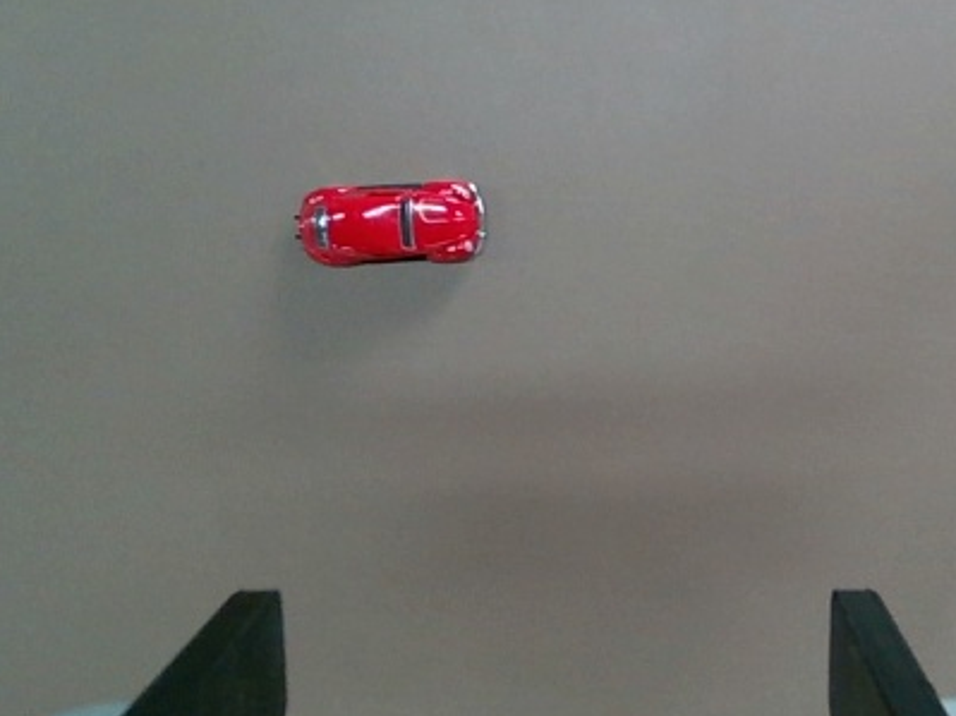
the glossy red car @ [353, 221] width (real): 1.7in
